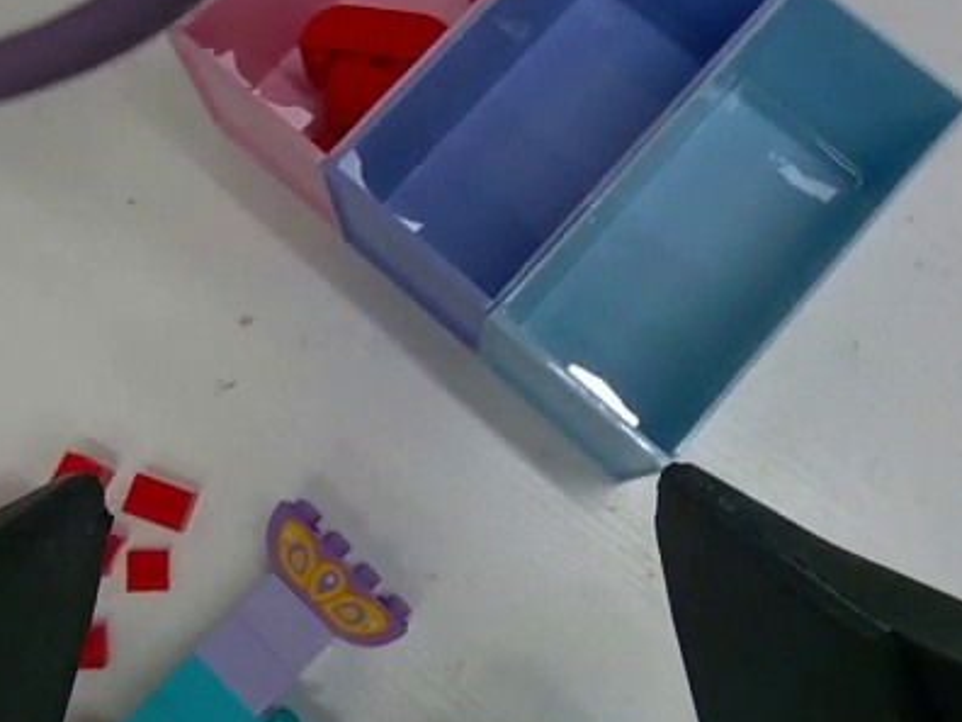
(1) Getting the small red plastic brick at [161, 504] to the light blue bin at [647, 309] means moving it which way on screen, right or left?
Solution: right
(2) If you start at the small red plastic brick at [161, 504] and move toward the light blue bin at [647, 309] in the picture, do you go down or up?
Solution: up
